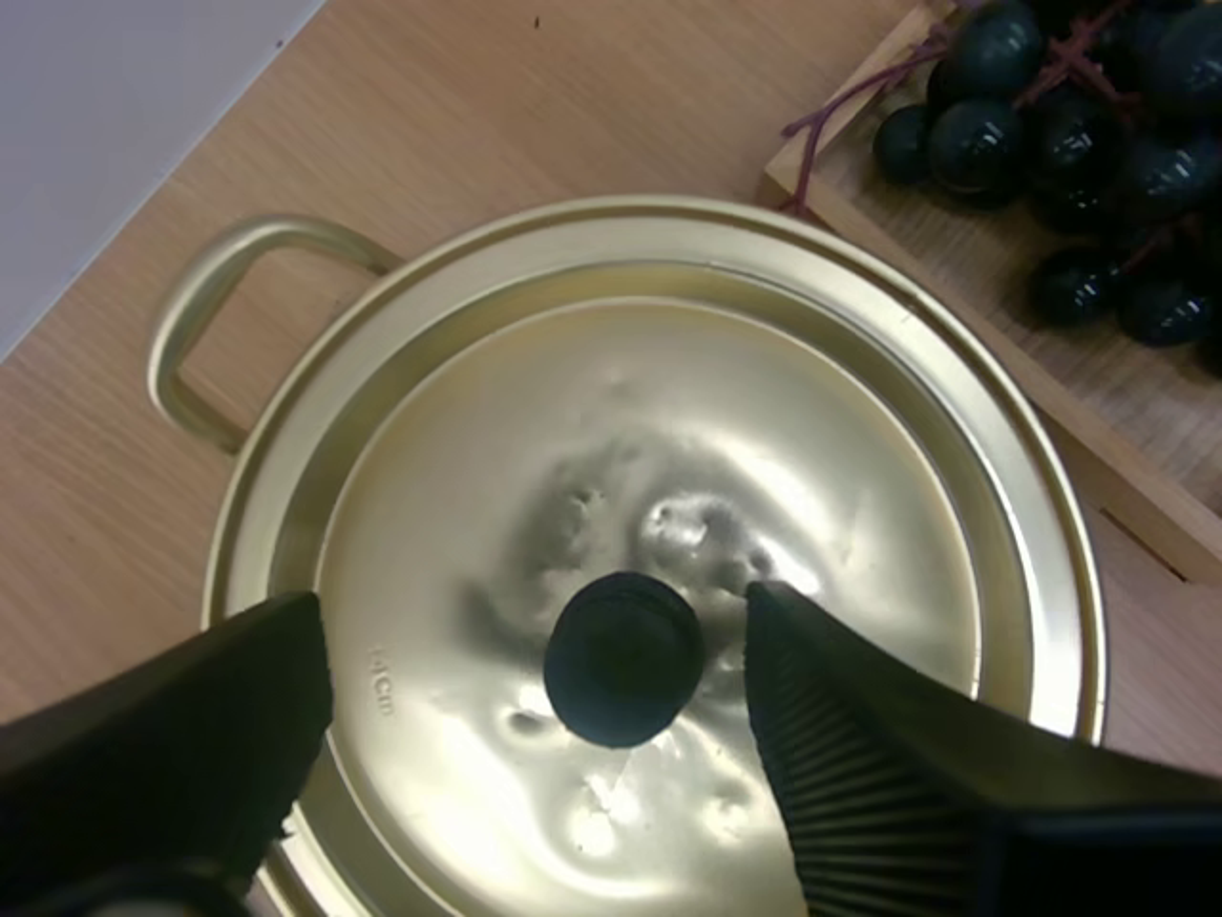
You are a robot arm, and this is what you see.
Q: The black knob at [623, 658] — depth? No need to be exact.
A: 12 cm
